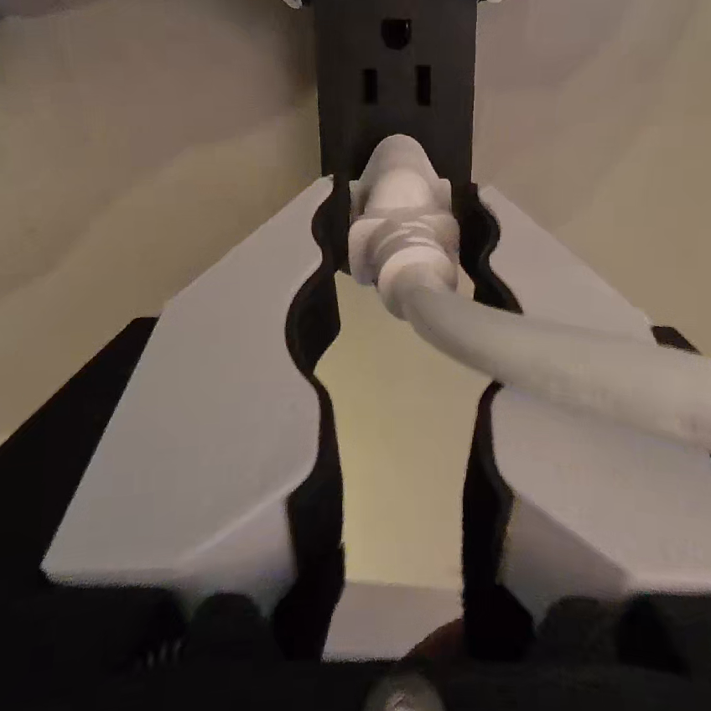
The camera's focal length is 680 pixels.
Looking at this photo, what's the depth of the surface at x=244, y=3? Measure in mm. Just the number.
168
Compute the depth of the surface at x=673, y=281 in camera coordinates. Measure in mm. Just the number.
203
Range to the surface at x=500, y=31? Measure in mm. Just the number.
168
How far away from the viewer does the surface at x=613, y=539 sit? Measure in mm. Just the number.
68
